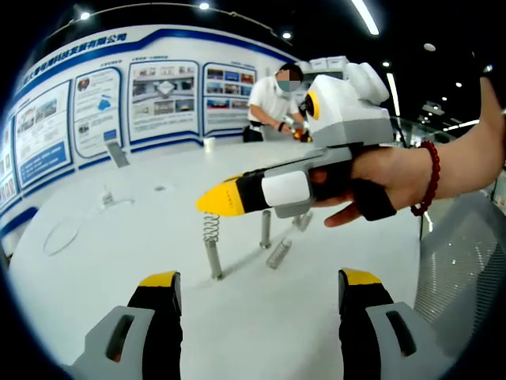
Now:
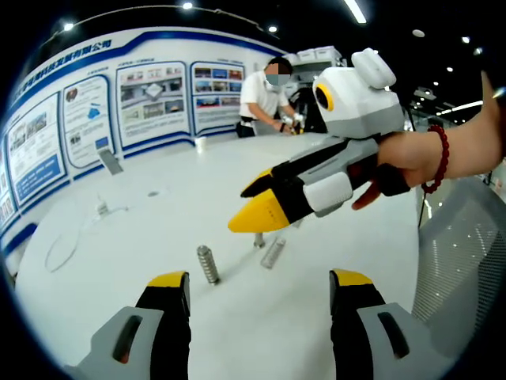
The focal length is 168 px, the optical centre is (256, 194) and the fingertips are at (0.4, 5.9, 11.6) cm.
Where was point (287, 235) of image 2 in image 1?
[292, 238]
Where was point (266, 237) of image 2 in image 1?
[272, 238]
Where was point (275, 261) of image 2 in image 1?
[280, 262]
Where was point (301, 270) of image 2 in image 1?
[306, 272]
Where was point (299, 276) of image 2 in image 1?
[303, 278]
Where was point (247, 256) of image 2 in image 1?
[253, 254]
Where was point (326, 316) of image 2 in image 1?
[327, 318]
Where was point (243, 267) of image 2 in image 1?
[248, 265]
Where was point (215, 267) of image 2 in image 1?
[219, 263]
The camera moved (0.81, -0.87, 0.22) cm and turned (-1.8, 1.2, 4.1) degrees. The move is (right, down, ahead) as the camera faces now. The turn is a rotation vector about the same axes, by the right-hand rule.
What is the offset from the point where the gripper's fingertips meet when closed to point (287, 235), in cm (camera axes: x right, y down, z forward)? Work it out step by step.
Same point in image 1: (292, 238)
Lens distortion: small
With the camera's turn undone = (292, 238) rotated by (1.8, -1.2, -4.1) degrees = (291, 230)
Parallax in y = 230 − 235 = -5 px, too small to triangulate
Depth ≈ 25.8 cm
Right of the camera ≈ 4.9 cm
Down from the camera ≈ 6.6 cm
From the fingertips = (right, down, depth) − fingertips = (4.9, 6.6, 25.8) − (0.4, 5.9, 11.6) = (4.5, 0.7, 14.2) cm
Would closing now pinch that exact spot? no
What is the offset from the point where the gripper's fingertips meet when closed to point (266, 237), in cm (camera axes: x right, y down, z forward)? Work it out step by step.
Same point in image 1: (272, 238)
Lens distortion: small
With the camera's turn undone = (272, 238) rotated by (1.8, -1.2, -4.1) degrees = (271, 231)
Parallax in y = 231 − 237 = -6 px, too small to triangulate
Depth ≈ 25.7 cm
Right of the camera ≈ 1.6 cm
Down from the camera ≈ 6.8 cm
From the fingertips = (right, down, depth) − fingertips = (1.6, 6.8, 25.7) − (0.4, 5.9, 11.6) = (1.2, 0.9, 14.1) cm
Would closing now pinch that exact spot? no
